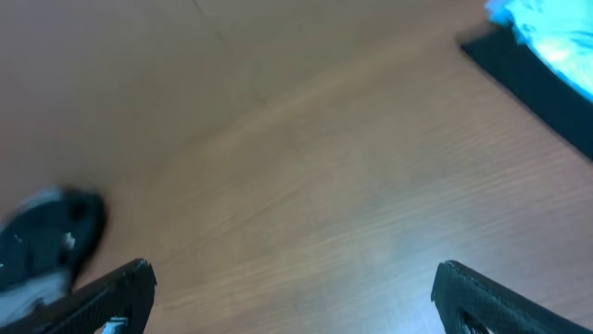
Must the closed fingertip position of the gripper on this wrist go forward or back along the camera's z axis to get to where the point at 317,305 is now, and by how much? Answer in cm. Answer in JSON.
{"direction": "forward", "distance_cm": 28.6}

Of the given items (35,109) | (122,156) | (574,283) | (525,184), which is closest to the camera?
(574,283)

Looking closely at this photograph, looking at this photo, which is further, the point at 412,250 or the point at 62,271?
the point at 62,271

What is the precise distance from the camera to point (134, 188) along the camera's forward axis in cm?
75.8

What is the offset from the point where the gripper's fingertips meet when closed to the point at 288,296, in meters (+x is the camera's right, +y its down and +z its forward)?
(-0.007, 0.142, 0.311)

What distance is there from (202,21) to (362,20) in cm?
31.5

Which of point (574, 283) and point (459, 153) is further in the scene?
point (459, 153)

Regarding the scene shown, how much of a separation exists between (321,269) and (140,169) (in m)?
0.589

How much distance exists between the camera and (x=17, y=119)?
616 millimetres

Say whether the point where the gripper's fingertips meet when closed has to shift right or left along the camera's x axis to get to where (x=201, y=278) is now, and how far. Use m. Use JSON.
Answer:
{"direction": "left", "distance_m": 0.151}

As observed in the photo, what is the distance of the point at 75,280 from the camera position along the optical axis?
2.097 feet

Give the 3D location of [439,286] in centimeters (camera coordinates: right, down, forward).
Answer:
(4.6, 3.8, 9.4)

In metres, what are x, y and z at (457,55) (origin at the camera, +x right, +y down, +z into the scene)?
(0.286, -0.193, 0.523)

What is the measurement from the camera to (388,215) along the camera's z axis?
16.06 inches

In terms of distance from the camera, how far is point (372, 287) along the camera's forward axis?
36.4cm

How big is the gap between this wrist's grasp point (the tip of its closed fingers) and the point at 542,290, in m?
0.323

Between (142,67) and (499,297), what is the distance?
666 mm

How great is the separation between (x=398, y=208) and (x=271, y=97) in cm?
41.3

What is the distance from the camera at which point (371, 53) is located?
0.639 metres

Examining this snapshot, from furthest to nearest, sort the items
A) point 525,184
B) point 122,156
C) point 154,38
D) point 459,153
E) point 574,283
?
point 122,156, point 154,38, point 459,153, point 525,184, point 574,283

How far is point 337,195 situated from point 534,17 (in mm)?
422

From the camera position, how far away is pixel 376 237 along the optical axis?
0.397 m

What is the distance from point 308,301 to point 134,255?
15.76 inches

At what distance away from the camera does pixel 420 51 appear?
1.876 feet

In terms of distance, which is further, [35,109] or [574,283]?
[35,109]

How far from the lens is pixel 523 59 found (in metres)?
0.446

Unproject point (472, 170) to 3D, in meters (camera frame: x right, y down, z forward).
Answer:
(0.234, 0.006, 0.391)
